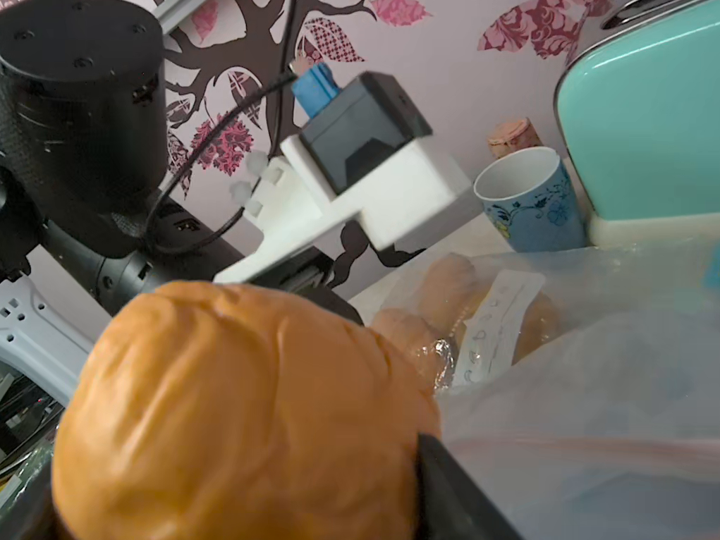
How far does point (259, 77) lie from the point of view of this shot?
[A] 14.0 cm [B] 29.0 cm [C] 123.2 cm [D] 59.7 cm
D
In three-dimensional space, how far apart are point (259, 77) and point (305, 448)?
[A] 408.1 cm [B] 113.1 cm [C] 59.6 cm [D] 214.8 cm
C
Can you see whether point (234, 359) or point (511, 337) is farther from the camera?
[A] point (511, 337) [B] point (234, 359)
A
I need the actual distance from point (143, 315) to point (350, 471), not the on-screen one.
[A] 2.1 cm [B] 4.1 cm [C] 8.0 cm [D] 1.1 cm
B
